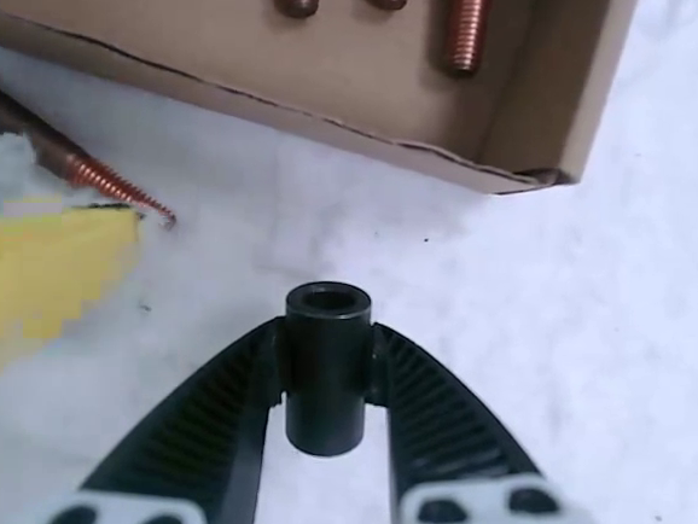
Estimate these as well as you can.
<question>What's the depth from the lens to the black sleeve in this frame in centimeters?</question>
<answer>12.1 cm</answer>
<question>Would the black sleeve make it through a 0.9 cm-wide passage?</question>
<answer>no</answer>
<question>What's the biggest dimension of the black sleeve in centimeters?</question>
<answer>4.0 cm</answer>
